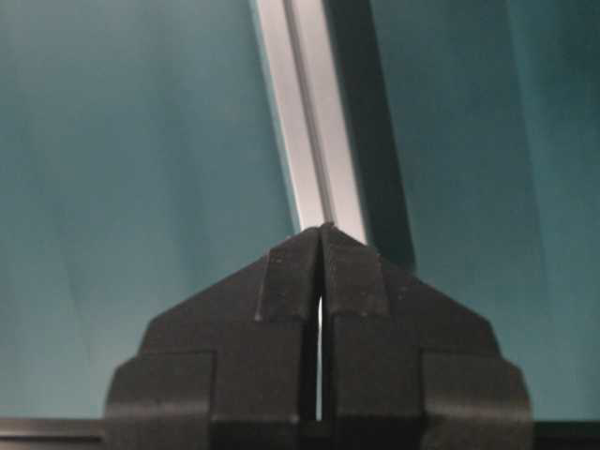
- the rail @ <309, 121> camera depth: 284 mm
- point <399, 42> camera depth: 318 mm
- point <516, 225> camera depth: 324 mm
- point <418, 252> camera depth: 334 mm
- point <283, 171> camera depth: 335 mm
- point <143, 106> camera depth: 341 mm
